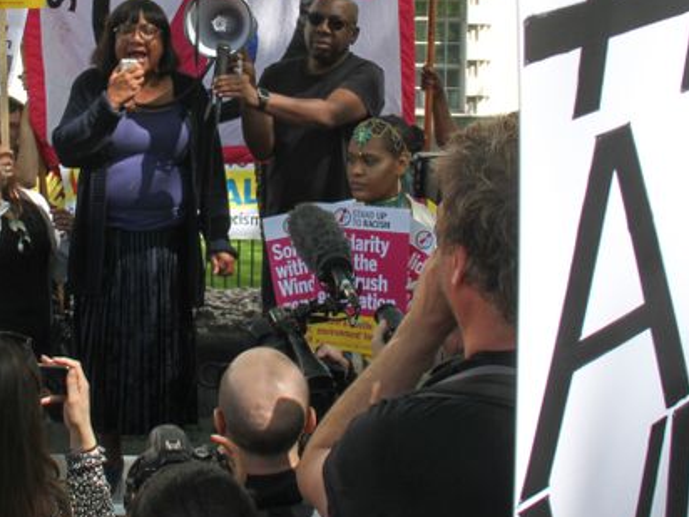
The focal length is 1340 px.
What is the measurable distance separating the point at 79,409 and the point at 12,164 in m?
2.15

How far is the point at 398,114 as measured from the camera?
586 centimetres

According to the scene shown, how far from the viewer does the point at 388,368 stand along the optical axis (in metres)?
2.17

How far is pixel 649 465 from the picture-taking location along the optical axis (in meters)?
1.57

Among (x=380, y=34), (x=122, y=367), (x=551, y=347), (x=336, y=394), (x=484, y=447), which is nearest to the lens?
(x=551, y=347)

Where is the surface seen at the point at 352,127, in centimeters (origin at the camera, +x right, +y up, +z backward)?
(3, 51, -528)

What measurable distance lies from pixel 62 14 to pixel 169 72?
1.54m

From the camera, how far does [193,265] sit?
4989 millimetres

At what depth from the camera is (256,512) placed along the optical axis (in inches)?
98.8

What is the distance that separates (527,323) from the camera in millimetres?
1370

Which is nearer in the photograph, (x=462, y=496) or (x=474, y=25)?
(x=462, y=496)

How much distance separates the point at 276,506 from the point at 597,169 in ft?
4.95

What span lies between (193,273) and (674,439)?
11.6ft

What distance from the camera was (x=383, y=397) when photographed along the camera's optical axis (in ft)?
7.01

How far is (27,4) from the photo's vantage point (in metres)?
5.09

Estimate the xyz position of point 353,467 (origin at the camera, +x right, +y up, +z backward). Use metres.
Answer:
(0.01, -0.29, -1.93)

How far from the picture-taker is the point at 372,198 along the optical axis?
14.1ft

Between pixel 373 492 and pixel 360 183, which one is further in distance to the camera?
pixel 360 183

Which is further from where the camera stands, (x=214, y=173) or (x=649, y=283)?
(x=214, y=173)

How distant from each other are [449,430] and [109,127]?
303 cm

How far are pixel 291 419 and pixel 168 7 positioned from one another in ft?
12.2

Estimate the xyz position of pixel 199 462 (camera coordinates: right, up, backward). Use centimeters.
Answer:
(-26, -36, -241)

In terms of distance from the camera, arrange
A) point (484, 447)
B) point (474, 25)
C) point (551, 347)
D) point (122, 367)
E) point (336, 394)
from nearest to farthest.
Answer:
point (551, 347), point (484, 447), point (336, 394), point (122, 367), point (474, 25)
